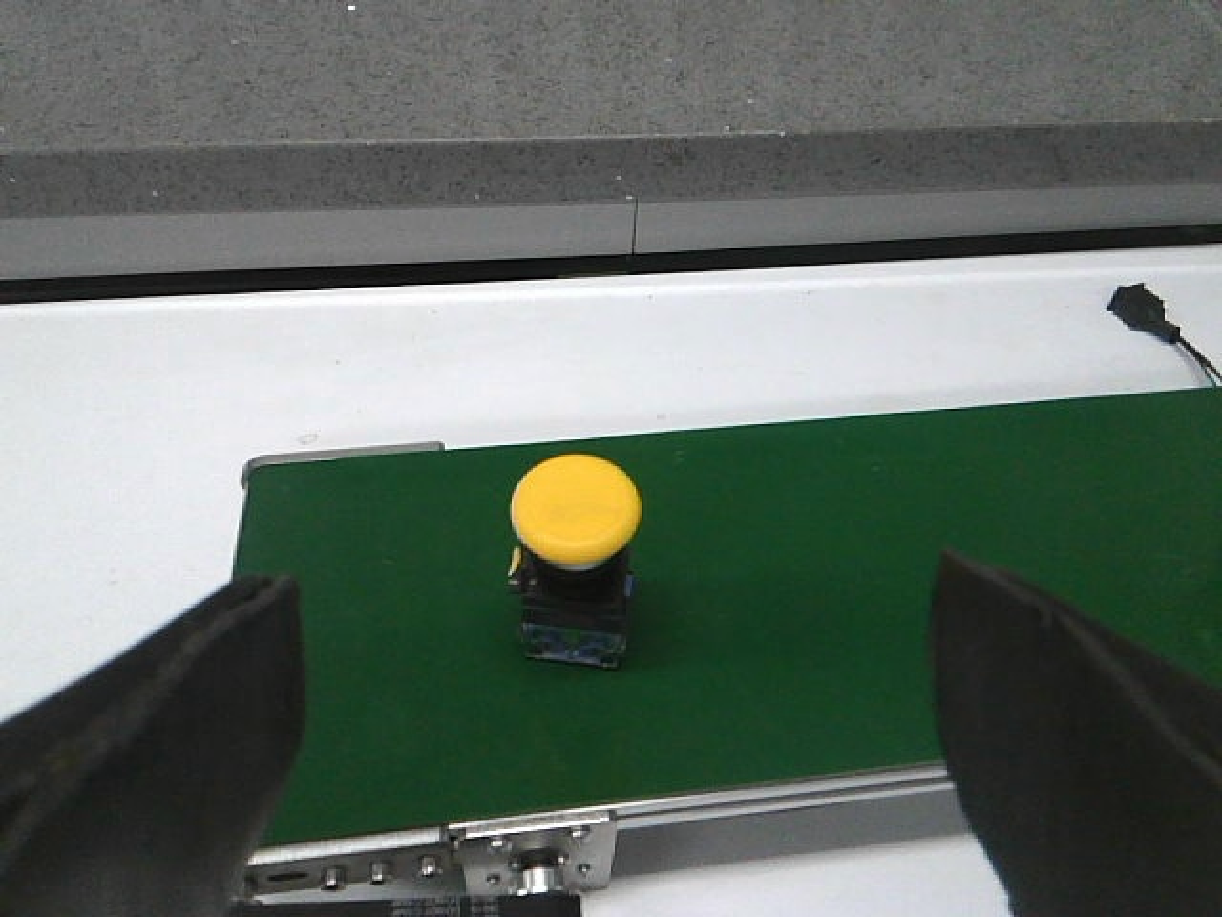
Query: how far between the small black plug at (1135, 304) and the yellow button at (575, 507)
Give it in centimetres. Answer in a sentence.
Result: I'd say 41.7 cm.
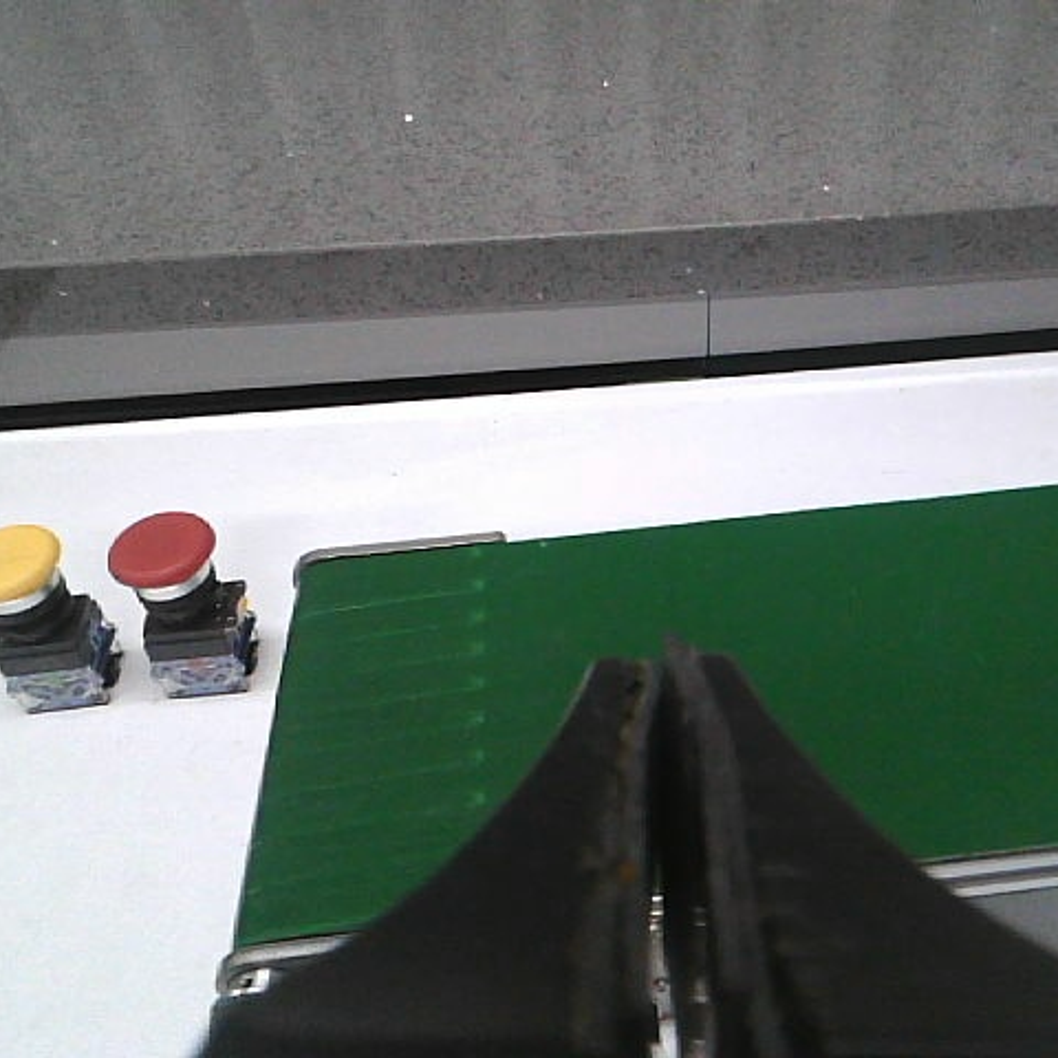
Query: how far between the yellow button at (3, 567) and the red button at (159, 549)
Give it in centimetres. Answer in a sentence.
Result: I'd say 5.6 cm.
